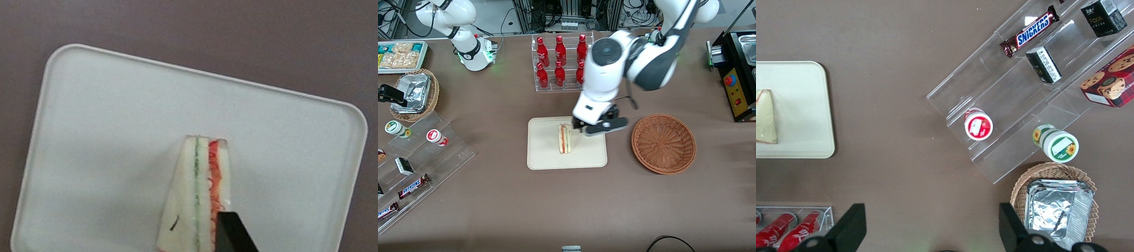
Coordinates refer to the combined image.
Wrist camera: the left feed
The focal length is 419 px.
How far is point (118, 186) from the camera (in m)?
0.481
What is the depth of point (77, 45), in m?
0.466
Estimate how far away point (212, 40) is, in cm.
47.7
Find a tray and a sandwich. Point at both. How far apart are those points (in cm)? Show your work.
Tray: pixel (104, 142), depth ≈ 47.8 cm
Sandwich: pixel (195, 198), depth ≈ 45.1 cm
Gap across the image ≈ 11.5 cm
Depth gap = 47.8 - 45.1 = 2.7 cm
Total distance = √(gap across the image² + depth gap²) = √(11.5² + 2.7²) = 11.8 cm
